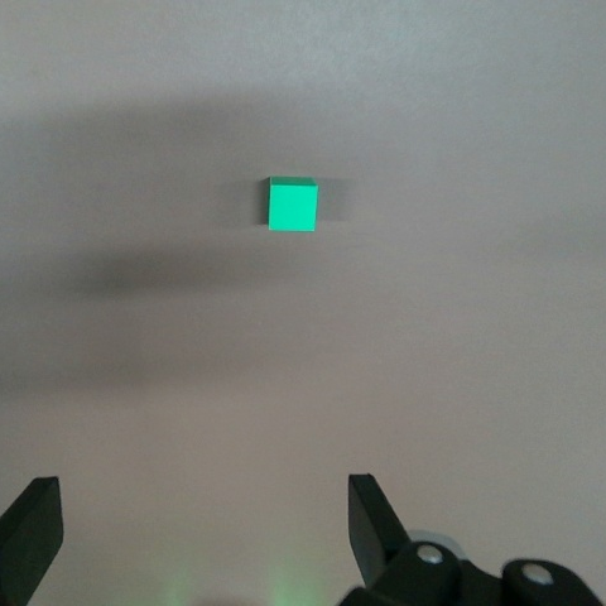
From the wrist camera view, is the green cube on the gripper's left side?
no

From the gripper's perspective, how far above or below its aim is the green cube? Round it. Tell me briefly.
Target offset 12 cm up.

